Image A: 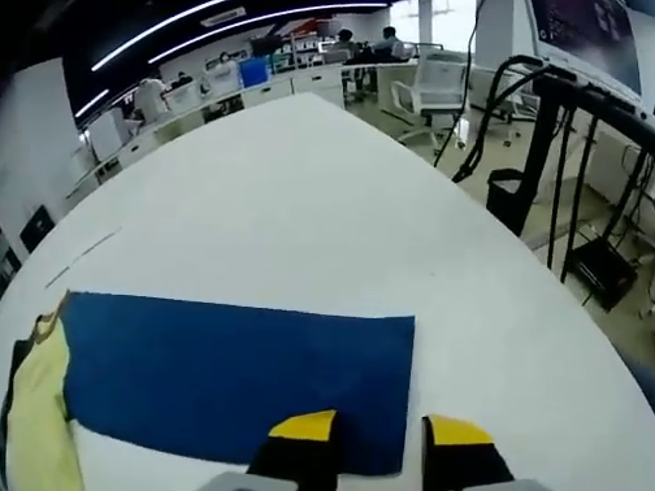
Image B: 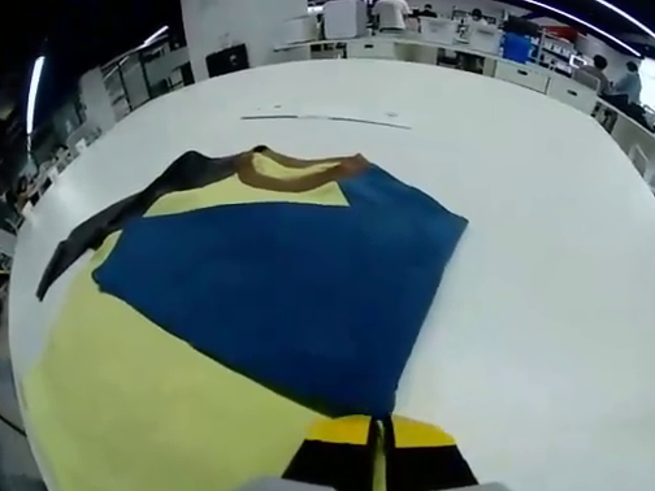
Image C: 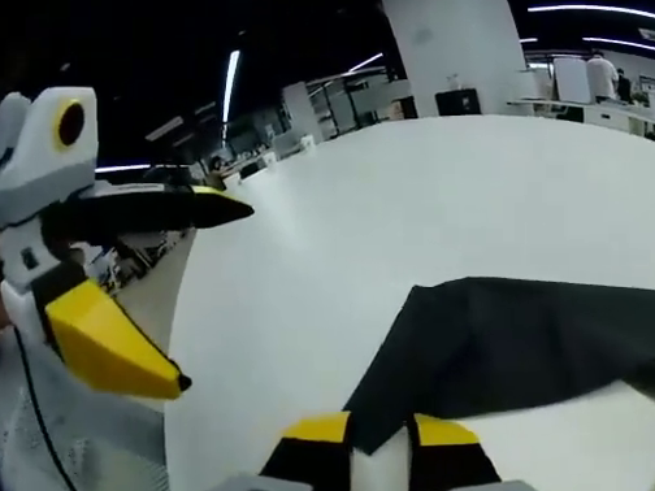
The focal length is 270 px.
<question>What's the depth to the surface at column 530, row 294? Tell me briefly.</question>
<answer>Approximately 13 centimeters.</answer>
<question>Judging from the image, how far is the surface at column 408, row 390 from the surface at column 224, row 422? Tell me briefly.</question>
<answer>Straight line: 13 centimeters.</answer>
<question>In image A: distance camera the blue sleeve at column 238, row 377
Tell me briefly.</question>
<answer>Somewhere near 15 centimeters.</answer>
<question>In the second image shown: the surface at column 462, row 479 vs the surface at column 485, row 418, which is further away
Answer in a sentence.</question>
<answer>I'd go with the surface at column 485, row 418.</answer>
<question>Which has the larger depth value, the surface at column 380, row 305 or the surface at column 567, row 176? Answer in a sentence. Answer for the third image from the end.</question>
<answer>The surface at column 567, row 176 is farther.</answer>
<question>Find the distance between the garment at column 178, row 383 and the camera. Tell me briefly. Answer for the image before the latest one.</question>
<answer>13 centimeters from the camera.</answer>
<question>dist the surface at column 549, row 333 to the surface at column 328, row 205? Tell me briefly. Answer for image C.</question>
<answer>About 36 centimeters, straight-line.</answer>
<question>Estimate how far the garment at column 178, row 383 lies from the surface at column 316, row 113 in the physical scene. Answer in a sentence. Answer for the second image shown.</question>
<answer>It comes to 38 centimeters.</answer>
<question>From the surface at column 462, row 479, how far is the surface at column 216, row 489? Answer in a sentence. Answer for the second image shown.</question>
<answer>It comes to 12 centimeters.</answer>
